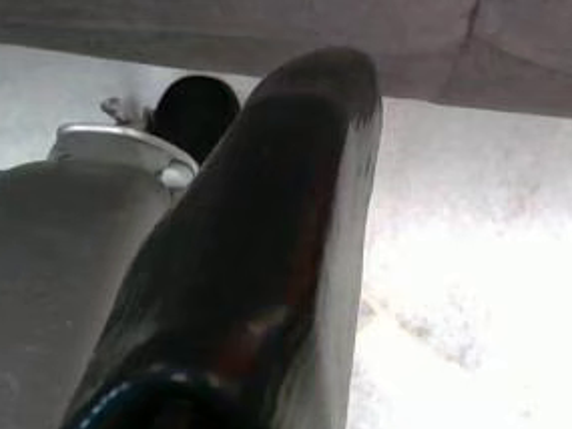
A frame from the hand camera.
Compare the depth of the spot at pixel (438, 21) and the spot at pixel (506, 221). Which is farther?
Answer:
the spot at pixel (506, 221)
camera to the spot at pixel (434, 405) distance pls
Report lengths in cm.
Answer:
~68.7 cm
What's the distance from my viewpoint to the spot at pixel (428, 135) in cm?
Answer:
~64.0 cm
In this picture, how far from the camera is the spot at pixel (488, 381) in cm?
Answer:
~68.1 cm
How far is the spot at pixel (532, 303) to the spot at pixel (522, 327) in cm?
Answer:
~2.2 cm
Estimate the camera's range to the spot at pixel (532, 303). Report lengths in cm.
Answer:
~66.6 cm
Let me know the depth of the spot at pixel (522, 327). Report lengths in cm.
Answer:
~67.0 cm
